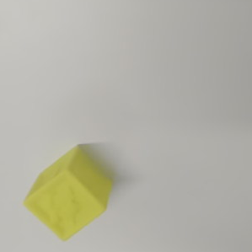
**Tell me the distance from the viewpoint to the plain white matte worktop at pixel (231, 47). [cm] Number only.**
37.9

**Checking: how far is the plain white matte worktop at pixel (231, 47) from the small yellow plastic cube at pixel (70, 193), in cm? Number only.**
19.5

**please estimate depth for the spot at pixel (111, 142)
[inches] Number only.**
16.6

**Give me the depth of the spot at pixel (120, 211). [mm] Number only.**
452

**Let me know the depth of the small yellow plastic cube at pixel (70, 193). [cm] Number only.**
38.7

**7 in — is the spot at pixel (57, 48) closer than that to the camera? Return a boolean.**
False

